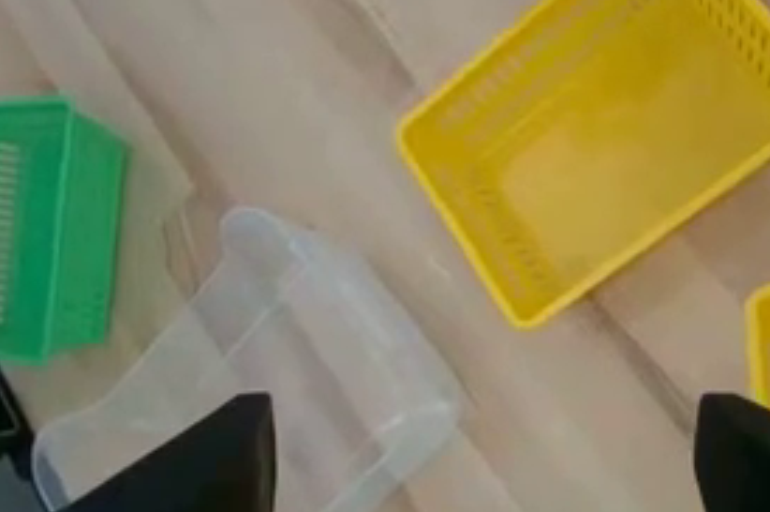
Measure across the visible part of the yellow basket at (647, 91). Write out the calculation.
Physical size ~ 11.4 cm
Edges: (521, 21), (684, 218)
Size in the image = sqrt((684 - 521)**2 + (218 - 21)**2) = 256 px
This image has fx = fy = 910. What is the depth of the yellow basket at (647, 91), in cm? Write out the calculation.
Distance from the camera = focal length * physical size / size in the image = 910 * 11.4 / 256 = 40.5 cm
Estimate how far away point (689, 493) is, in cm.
39.7
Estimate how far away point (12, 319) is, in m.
0.594
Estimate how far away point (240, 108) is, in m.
0.529
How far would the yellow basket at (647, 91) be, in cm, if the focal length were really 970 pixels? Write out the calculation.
Distance from the camera = focal length * physical size / size in the image = 970 * 11.4 / 256 = 43.2 cm
